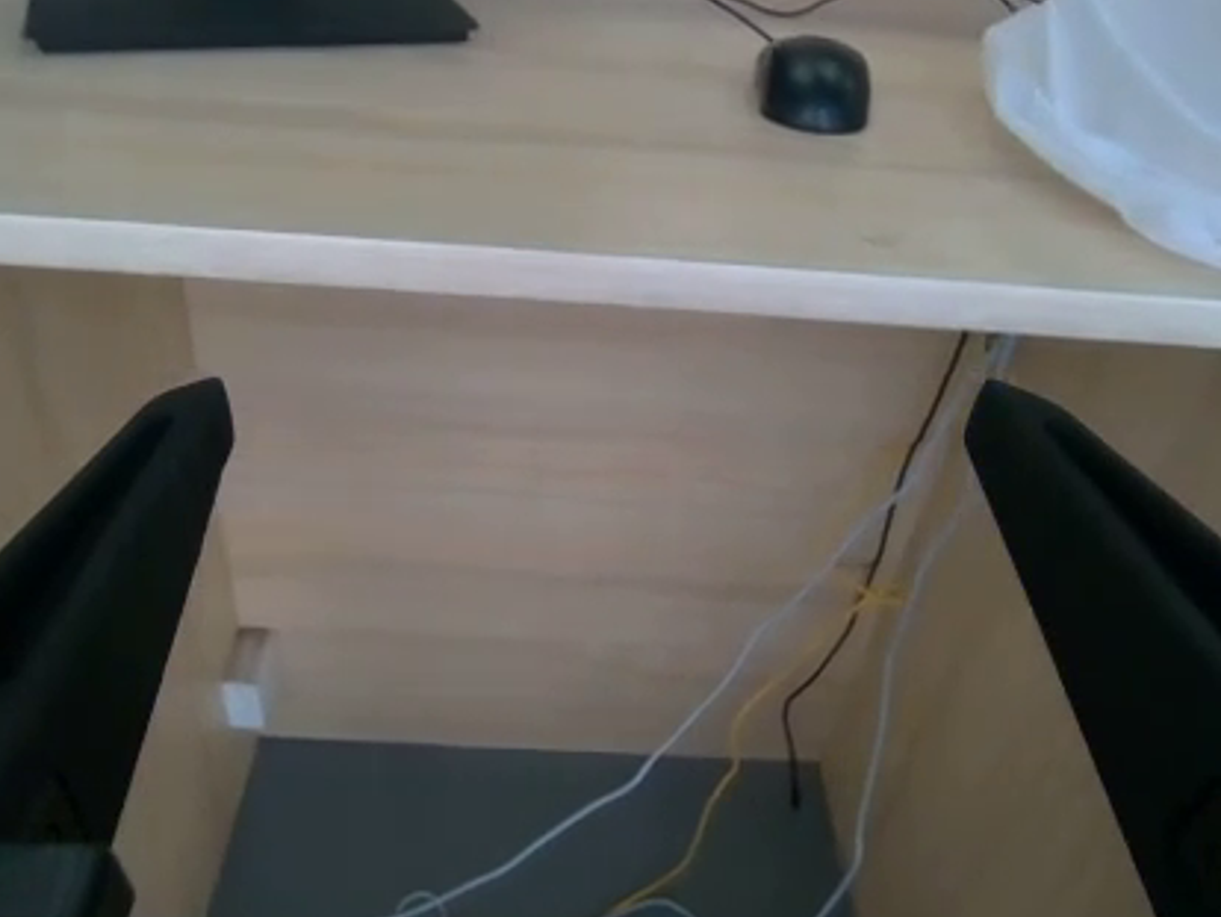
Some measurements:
Planning a pinch grasp on the black mouse: how wide is it? Roughly is fine. Say it as you would aloud.
five centimetres

In this picture, how far from the camera is the black mouse? Roughly is fine. Say it as you would aloud.
forty-four centimetres

